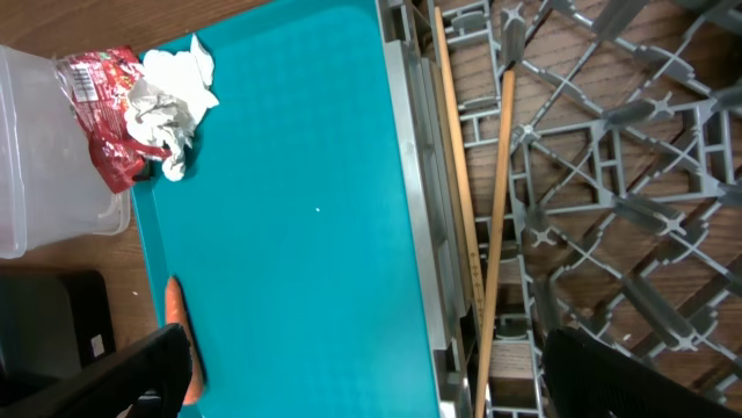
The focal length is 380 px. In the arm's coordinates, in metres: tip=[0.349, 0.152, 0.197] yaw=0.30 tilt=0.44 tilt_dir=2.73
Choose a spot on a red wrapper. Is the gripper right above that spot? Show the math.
Red wrapper: at (99, 74)
Spot straight below the gripper: (441, 243)
Gap right in the picture ≈ -0.331 m
Gap up in the picture ≈ 0.120 m
Picture right, in the arm's axes = (cos(yaw), sin(yaw)) = (cos(0.30), sin(0.30)) = (0.955, 0.296)
Picture up, in the arm's axes = (-sin(yaw), cos(yaw)) = (-0.296, 0.955)
Move = gap right · picture right + gap up · picture up = -0.331 · (0.955, 0.296) + 0.120 · (-0.296, 0.955) = (-0.352, 0.017) m
Target = tip + move = (0.349, 0.152) + (-0.352, 0.017) = (-0.003, 0.169) m
Length of the move = √((-0.352)² + 0.017²) = 0.352 m
Lined up (within 0.02 m)? 0.352 ≥ 0.02, so no
